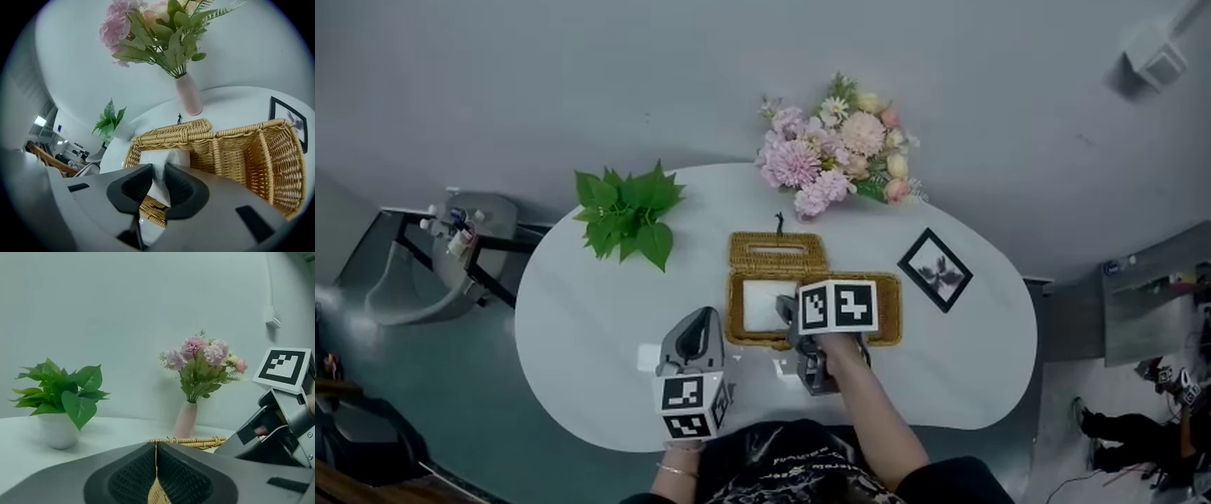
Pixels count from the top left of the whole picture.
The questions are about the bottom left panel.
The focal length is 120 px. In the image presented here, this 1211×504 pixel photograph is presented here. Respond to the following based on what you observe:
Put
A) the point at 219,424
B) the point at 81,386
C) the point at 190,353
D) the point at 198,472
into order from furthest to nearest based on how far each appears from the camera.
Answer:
the point at 219,424
the point at 190,353
the point at 81,386
the point at 198,472

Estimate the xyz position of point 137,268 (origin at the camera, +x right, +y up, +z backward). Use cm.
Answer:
(-7.1, 40.8, -37.3)

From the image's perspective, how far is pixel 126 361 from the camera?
0.417m

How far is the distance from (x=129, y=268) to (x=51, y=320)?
337mm

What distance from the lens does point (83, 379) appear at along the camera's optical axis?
24.1 cm

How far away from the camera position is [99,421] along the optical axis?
0.376 metres

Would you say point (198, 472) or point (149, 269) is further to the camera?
point (149, 269)

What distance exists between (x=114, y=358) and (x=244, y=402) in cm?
63.0

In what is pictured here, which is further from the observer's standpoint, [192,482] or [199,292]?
[199,292]

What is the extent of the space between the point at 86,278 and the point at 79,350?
268 millimetres

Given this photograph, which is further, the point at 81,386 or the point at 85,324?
the point at 85,324

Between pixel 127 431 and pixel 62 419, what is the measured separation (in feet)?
0.677

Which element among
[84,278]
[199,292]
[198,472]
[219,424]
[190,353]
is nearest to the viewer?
[198,472]

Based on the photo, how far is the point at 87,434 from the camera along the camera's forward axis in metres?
0.299

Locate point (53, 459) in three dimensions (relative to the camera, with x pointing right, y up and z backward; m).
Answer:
(-0.218, -0.167, -0.182)

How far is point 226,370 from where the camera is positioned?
1.121ft

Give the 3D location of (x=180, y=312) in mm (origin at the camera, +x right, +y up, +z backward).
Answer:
(85, 242, -427)

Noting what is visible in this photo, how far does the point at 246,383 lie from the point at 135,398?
1.731 ft

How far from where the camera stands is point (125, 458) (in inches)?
2.91

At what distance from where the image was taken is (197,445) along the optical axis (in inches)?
8.27

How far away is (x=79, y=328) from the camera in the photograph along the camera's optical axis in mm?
369

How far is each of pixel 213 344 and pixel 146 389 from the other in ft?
0.892

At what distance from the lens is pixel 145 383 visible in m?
0.441
